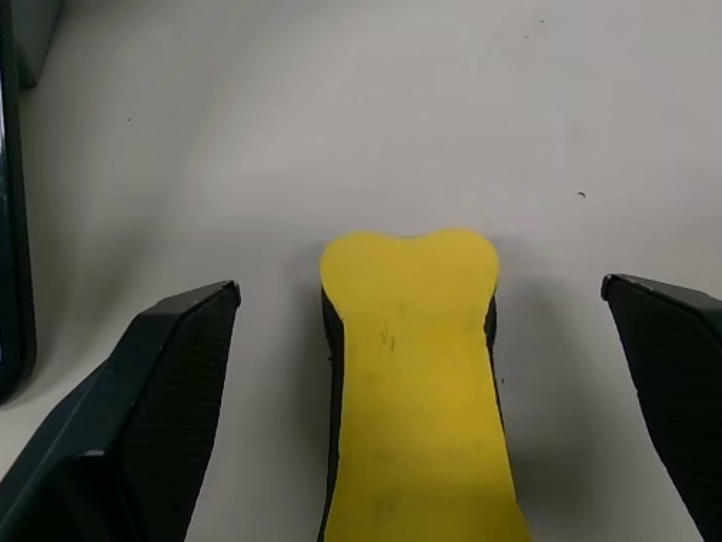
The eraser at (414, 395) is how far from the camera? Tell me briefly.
It's roughly 9.7 cm from the lens.
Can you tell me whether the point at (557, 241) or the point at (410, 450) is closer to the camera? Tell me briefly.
The nearer one is the point at (410, 450).
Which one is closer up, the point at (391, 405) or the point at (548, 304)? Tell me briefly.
Going with the point at (391, 405).
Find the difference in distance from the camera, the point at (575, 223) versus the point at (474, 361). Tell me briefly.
Estimated 3.0 cm.
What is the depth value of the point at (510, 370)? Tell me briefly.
Somewhere near 11.7 cm.
